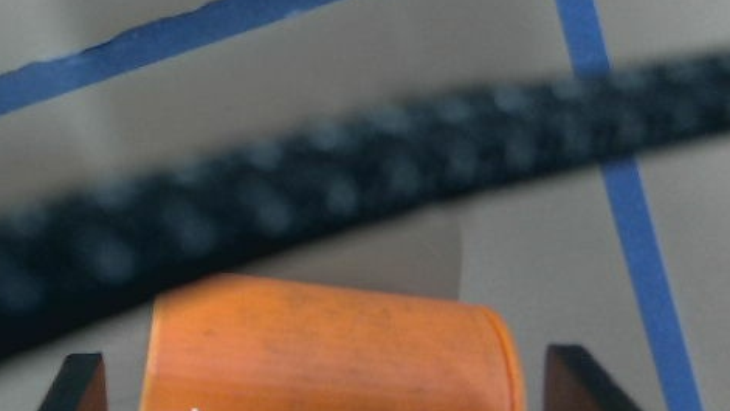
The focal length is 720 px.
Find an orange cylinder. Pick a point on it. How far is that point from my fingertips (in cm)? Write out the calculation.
Where the fingertips would meet: pixel (318, 366), depth ≈ 16.0 cm
Orange cylinder: pixel (278, 377), depth ≈ 14.8 cm
Forward = object depth − fingertip depth = 14.8 − 16.0 = -1.2 cm
Right of the fingertips ≈ -0.9 cm
Down from the fingertips ≈ -0.2 cm
Total distance = √(forward² + right² + down²) = √((-1.2)² + (-0.9)² + (-0.2)²) = 1.5 cm
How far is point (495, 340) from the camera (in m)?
0.16
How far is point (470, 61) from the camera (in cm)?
18.8
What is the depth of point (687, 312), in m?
0.20
